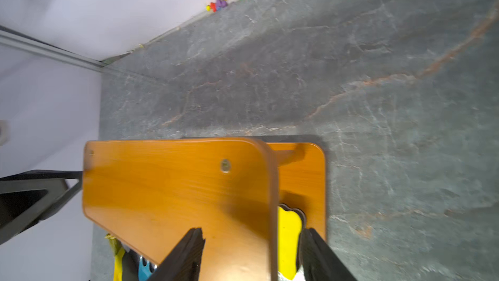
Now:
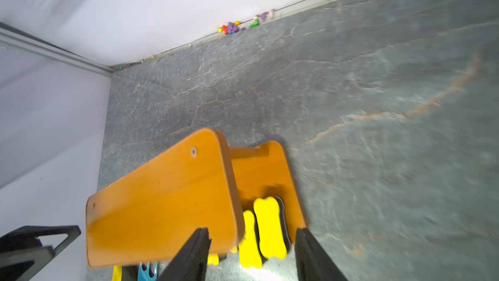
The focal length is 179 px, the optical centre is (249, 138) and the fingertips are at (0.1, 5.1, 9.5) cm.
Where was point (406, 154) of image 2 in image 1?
[418, 120]
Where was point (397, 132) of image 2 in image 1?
[406, 96]
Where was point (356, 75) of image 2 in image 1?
[357, 36]
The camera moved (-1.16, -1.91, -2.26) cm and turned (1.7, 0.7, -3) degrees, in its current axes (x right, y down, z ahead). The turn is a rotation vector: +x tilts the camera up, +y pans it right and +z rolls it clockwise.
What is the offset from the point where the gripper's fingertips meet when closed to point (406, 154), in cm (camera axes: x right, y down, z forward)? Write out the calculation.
Same point in image 1: (418, 120)
Lens distortion: small, but non-square pixels can throw off triangulation
Depth ≈ 19.6 cm
Right of the camera = (x - centre x) · depth / focal length = (406 - 249) · 19.6 / 179 = 17.2 cm
Down from the camera = (y - centre y) · depth / focal length = (154 - 138) · 19.6 / 179 = 1.8 cm
Offset = (right, down, depth) - fingertips = (17.2, 1.8, 19.6) - (0.1, 5.1, 9.5) = (17.1, -3.3, 10.1) cm
Would closing now pinch that exact spot? no
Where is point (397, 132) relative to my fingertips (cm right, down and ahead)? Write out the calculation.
Same point in image 1: (406, 96)
Lens distortion: small, but non-square pixels can throw off triangulation
Depth ≈ 20.2 cm
Right of the camera = (x - centre x) · depth / focal length = (397 - 249) · 20.2 / 179 = 16.7 cm
Down from the camera = (y - centre y) · depth / focal length = (132 - 138) · 20.2 / 179 = -0.7 cm
Offset = (right, down, depth) - fingertips = (16.7, -0.7, 20.2) - (0.1, 5.1, 9.5) = (16.6, -5.8, 10.7) cm
Would closing now pinch that exact spot? no
